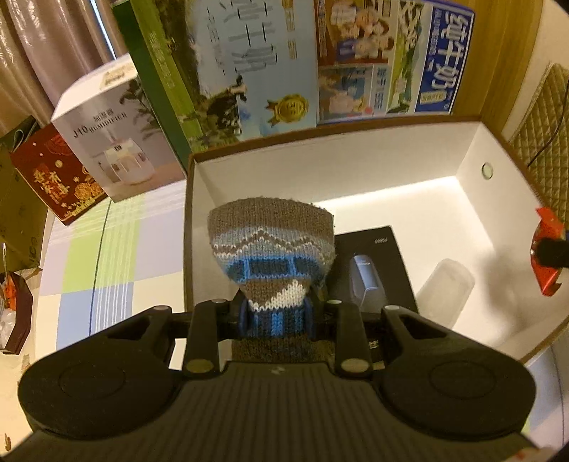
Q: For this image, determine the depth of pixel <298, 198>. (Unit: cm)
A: Pixel <298, 198> sits about 31.2 cm away.
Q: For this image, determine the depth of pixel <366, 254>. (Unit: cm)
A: Pixel <366, 254> sits about 23.6 cm away.
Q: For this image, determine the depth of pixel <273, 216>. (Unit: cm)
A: Pixel <273, 216> sits about 15.1 cm away.
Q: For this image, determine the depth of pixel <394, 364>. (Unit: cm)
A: Pixel <394, 364> sits about 5.7 cm away.
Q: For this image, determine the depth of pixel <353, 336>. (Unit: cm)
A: Pixel <353, 336> sits about 7.6 cm away.
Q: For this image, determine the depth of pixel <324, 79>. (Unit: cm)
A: Pixel <324, 79> sits about 33.5 cm away.
